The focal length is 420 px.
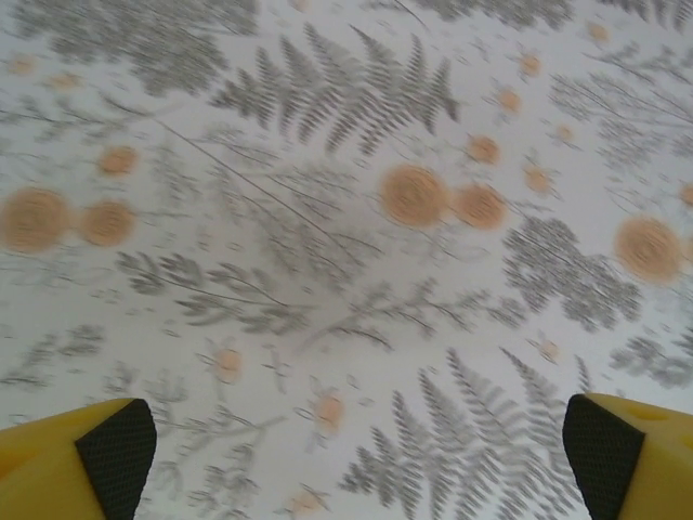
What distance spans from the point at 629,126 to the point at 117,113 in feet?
1.085

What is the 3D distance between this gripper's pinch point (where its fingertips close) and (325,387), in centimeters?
13.0

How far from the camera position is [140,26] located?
27.6 centimetres

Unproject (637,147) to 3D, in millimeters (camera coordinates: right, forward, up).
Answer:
(189, 275, 74)

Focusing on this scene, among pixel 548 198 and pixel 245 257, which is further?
pixel 548 198

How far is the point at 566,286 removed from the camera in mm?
244

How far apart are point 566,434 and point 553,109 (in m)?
0.249

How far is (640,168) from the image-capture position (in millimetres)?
271

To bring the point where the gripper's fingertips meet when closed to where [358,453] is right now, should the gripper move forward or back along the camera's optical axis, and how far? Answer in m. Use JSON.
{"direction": "forward", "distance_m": 0.118}

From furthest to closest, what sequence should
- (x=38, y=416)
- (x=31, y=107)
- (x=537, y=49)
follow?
(x=537, y=49) > (x=31, y=107) > (x=38, y=416)

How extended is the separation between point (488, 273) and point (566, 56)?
0.174 metres

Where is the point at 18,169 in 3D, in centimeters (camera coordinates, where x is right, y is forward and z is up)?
(-19.2, 24.2, 5.3)

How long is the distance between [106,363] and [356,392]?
130 mm

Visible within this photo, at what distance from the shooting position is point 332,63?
0.277 m

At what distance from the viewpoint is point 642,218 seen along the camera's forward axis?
26.0cm

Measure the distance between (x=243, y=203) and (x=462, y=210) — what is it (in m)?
0.130

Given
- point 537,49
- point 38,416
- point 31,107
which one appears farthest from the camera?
point 537,49

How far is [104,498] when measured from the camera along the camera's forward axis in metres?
0.077

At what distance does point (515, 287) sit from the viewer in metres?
0.242

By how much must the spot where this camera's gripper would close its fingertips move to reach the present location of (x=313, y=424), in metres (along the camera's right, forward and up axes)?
(-0.020, 0.120, -0.049)

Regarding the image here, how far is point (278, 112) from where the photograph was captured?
0.264 meters

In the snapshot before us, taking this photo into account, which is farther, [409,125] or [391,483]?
[409,125]

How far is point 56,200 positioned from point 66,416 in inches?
7.97

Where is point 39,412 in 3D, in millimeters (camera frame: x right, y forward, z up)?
(-154, 207, -75)

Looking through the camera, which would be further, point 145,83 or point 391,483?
point 145,83

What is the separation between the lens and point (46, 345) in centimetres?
21.6

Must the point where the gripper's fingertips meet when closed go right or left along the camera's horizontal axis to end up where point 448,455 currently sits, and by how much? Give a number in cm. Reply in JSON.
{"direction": "right", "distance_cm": 4.8}
